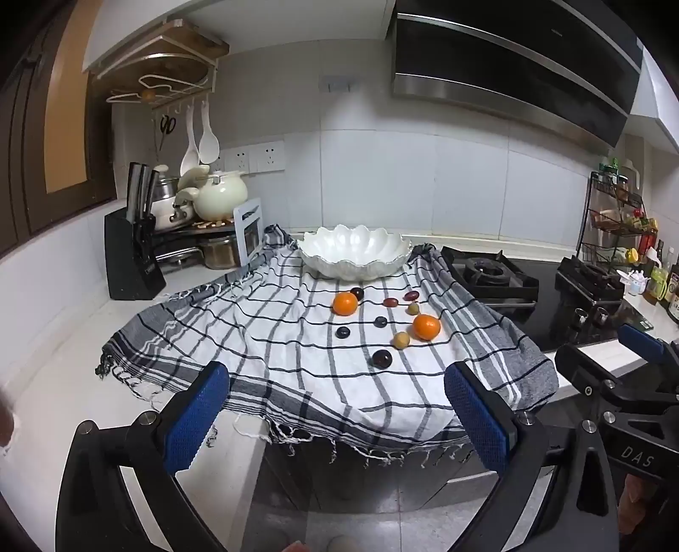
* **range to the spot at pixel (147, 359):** 0.353 m
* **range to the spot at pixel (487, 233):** 0.754 m
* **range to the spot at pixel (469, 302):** 0.450 m
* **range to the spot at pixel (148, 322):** 0.444 m
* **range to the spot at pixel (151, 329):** 0.425 m
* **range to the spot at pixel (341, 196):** 0.741 m
